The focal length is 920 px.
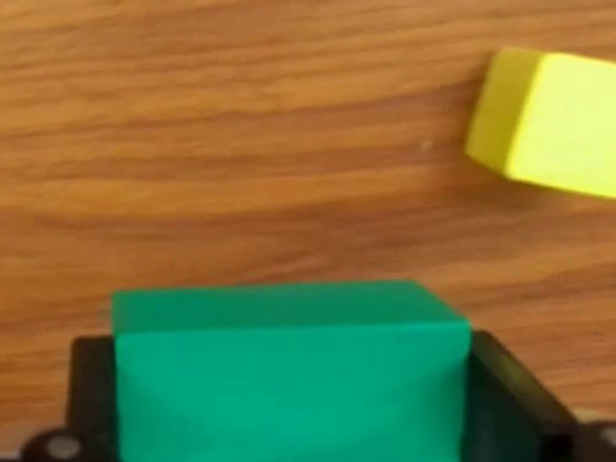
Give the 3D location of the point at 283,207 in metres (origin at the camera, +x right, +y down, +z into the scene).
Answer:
(-0.007, -0.006, 0.251)

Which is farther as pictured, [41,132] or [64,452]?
[41,132]

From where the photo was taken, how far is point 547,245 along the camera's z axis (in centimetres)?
26.3

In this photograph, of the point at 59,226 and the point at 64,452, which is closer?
the point at 64,452

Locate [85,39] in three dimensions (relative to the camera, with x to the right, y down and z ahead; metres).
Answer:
(-0.058, -0.050, 0.235)

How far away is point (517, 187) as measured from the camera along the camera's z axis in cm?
25.8

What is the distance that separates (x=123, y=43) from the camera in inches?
9.34

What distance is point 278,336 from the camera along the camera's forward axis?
0.156m

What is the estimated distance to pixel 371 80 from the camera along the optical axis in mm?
248

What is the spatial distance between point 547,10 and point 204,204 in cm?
9.9

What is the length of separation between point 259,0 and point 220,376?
0.391 ft

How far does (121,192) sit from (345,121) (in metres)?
0.062

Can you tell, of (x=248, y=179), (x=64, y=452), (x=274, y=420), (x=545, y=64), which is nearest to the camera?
(x=64, y=452)

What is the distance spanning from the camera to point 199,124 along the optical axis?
9.60 inches

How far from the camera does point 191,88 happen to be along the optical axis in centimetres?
24.2

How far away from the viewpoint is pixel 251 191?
0.818 ft

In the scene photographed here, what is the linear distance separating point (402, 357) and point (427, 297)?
1.9 cm

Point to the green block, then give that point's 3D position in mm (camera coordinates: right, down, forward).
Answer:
(291,411), at (-3, 31, 158)
